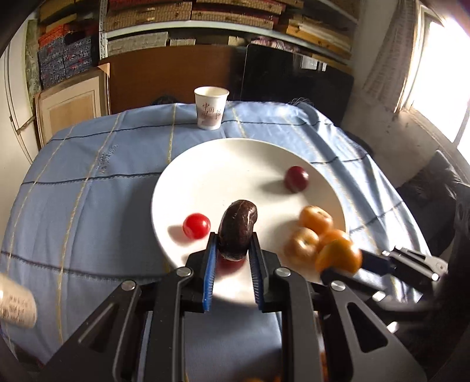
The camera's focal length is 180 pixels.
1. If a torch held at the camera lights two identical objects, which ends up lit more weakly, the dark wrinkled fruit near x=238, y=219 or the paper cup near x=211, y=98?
The paper cup.
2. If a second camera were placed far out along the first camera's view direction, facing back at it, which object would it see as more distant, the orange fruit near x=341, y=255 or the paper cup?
The orange fruit.
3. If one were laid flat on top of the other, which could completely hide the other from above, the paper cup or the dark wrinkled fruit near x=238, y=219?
The paper cup.
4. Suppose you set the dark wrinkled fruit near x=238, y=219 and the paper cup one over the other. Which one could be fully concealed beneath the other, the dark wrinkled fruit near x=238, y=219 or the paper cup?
The dark wrinkled fruit.
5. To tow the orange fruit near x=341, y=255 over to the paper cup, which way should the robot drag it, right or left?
Left.
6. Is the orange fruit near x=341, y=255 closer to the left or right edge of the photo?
Right.
